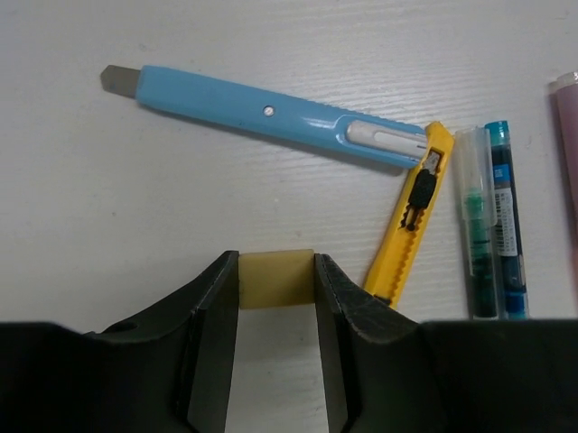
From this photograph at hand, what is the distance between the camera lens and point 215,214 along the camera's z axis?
15.6 centimetres

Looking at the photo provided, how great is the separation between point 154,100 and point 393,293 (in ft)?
0.430

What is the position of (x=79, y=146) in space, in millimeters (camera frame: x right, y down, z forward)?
(-93, -33, 154)

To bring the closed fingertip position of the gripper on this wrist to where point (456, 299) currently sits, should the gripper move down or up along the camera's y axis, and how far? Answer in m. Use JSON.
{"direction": "down", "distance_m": 0.019}

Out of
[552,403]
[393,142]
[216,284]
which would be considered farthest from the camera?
[393,142]

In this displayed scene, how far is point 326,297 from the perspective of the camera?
100mm

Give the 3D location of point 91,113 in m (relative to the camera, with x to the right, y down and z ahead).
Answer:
(-0.088, -0.048, 0.154)

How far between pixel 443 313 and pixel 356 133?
0.295 feet

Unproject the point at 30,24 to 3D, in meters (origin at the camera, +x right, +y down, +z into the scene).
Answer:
(-0.114, -0.086, 0.153)

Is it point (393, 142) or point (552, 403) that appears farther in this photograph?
point (393, 142)

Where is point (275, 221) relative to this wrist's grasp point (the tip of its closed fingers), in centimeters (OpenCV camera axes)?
(-0.1, -1.6, 0.7)

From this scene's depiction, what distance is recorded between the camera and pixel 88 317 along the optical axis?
0.154m

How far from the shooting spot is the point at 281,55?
15.7 cm

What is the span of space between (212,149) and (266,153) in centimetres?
2.4

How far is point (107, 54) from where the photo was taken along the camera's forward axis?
6.08 inches

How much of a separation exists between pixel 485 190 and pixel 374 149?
0.175ft

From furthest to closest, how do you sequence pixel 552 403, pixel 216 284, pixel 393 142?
pixel 393 142, pixel 216 284, pixel 552 403

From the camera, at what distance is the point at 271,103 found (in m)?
0.147

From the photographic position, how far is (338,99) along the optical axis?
0.158 meters

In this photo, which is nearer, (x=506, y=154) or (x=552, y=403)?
(x=552, y=403)

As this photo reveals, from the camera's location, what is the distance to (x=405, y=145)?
0.479 feet

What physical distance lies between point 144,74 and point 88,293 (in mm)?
98

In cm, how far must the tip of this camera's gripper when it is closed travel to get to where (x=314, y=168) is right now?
4.4

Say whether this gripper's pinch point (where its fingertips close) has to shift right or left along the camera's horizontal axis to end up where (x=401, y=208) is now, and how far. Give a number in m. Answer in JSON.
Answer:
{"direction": "right", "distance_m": 0.054}

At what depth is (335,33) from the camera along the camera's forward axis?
0.158 m

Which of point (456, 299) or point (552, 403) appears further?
point (456, 299)

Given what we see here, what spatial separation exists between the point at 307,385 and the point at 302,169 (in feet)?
0.317
